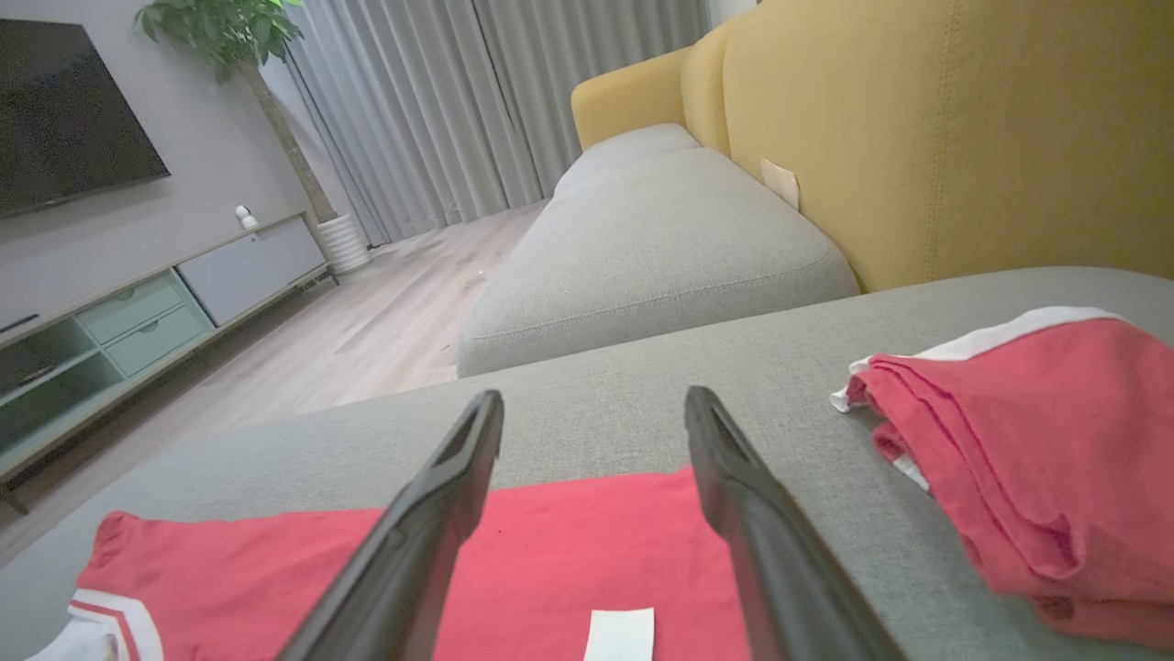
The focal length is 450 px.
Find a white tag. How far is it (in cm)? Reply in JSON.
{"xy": [621, 627], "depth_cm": 17.3}
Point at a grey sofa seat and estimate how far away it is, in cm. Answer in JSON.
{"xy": [597, 400], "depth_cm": 33.0}
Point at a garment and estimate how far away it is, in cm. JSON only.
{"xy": [1024, 430], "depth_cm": 16.1}
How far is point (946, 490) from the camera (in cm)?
15.7
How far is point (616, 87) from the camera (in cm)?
247.1
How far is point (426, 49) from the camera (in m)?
3.203
